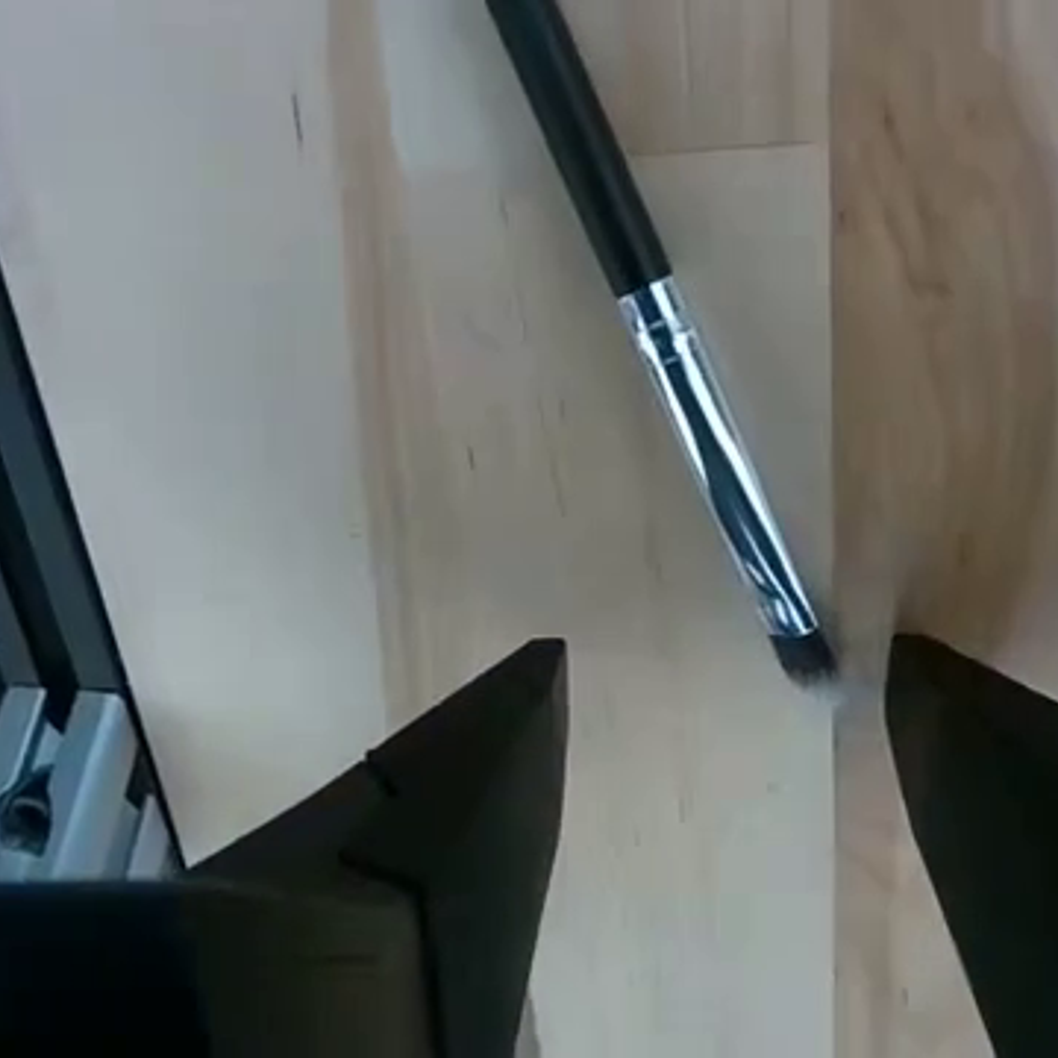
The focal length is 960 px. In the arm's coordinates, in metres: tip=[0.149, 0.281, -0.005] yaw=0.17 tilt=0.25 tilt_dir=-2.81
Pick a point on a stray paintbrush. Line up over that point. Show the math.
Stray paintbrush: pixel (665, 336)
Spot straight below the gripper: (759, 671)
Offset right in the picture ≈ -0.010 m
Offset up in the picture ≈ 0.039 m
Picture right, in the arm's axes = (cos(yaw), sin(yaw)) = (cos(0.17), sin(0.17)) = (0.986, 0.169)
Picture up, in the arm's axes = (-sin(yaw), cos(yaw)) = (-0.169, 0.986)
Move = offset right × picture right + offset up × picture up = -0.010 × (0.986, 0.169) + 0.039 × (-0.169, 0.986) = (-0.016, 0.037) m
New position = tip + move = (0.149, 0.281) + (-0.016, 0.037) = (0.133, 0.318) m
Distance to move = √((-0.016)² + 0.037²) = 0.040 m
Lined up before the move (within 0.02 m)? 0.040 ≥ 0.02, so no
